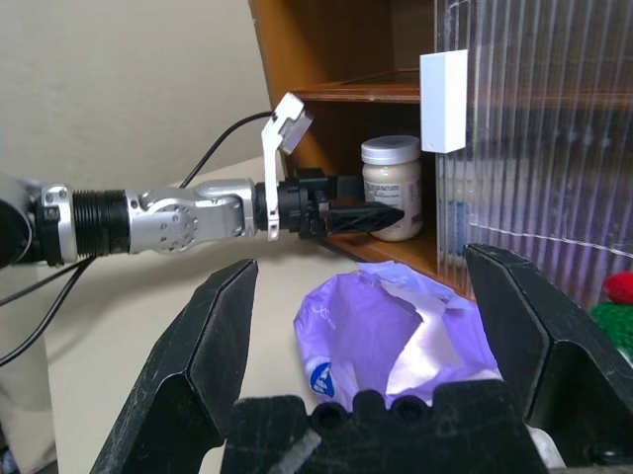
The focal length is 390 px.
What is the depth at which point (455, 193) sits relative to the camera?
25.8 cm

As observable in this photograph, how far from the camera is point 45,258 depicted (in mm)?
276

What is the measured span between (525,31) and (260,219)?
22.2 cm

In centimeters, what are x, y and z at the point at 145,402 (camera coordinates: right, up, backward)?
(-2.7, -2.7, -6.3)

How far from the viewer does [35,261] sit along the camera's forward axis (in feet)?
0.903

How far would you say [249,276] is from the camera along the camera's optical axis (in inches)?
4.12

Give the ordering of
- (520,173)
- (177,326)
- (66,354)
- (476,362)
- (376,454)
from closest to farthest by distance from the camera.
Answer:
(376,454), (177,326), (476,362), (520,173), (66,354)

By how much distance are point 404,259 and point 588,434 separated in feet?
0.852

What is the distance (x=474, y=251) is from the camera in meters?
0.104

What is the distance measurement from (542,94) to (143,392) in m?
0.224

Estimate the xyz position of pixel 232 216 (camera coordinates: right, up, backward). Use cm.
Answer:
(-6.6, 1.6, -32.2)

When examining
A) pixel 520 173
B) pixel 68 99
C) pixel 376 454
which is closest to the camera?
pixel 376 454

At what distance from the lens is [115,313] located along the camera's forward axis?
1.077 ft

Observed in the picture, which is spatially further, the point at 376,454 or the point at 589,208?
the point at 589,208

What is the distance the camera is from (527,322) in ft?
0.242

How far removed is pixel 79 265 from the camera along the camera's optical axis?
331 mm

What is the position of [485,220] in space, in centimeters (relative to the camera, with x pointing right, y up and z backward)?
(10.9, 1.0, -24.6)

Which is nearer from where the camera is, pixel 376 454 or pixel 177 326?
pixel 376 454

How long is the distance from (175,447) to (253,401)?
0.019 metres

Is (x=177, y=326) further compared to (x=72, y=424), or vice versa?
(x=72, y=424)

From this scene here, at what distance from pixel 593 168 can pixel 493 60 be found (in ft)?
0.248

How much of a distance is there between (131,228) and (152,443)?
258mm

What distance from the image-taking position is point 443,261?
0.924ft
